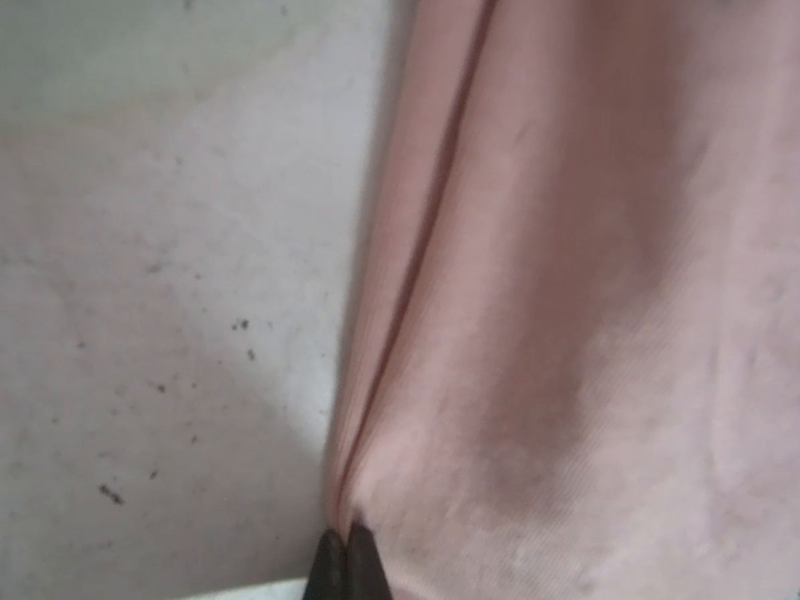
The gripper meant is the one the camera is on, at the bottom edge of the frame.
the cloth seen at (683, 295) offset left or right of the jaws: 51 mm to the right
